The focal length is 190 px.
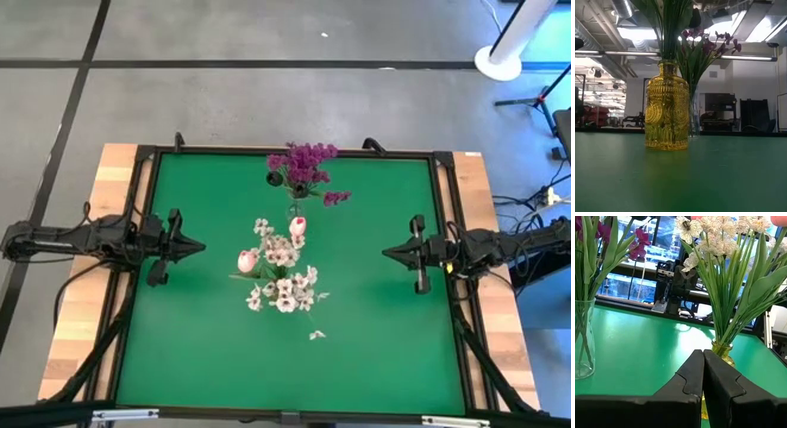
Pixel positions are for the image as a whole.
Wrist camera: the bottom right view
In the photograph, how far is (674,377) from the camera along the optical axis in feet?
0.230

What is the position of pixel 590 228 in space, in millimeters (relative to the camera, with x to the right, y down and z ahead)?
(-125, -129, 263)

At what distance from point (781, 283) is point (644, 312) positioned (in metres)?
0.596

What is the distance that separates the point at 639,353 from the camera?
46.5cm

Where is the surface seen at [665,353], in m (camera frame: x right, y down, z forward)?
(-0.039, 0.081, 0.492)

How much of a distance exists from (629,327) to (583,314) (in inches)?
11.76

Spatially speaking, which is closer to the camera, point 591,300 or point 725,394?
point 725,394

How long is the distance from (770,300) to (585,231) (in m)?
0.263

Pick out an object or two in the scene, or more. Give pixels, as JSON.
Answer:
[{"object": "clear glass vase", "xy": [577, 337]}]

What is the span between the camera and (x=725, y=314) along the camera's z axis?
0.273m

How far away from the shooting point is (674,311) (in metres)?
0.767

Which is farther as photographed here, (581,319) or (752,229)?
(581,319)

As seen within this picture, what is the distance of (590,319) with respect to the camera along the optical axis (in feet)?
1.065

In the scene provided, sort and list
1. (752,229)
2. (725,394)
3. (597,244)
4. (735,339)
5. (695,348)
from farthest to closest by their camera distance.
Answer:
(735,339) → (695,348) → (597,244) → (752,229) → (725,394)

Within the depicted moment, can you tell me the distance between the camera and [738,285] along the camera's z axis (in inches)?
10.10

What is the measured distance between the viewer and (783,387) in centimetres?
44.9

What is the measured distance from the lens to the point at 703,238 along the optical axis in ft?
0.820

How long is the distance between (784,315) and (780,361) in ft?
10.038
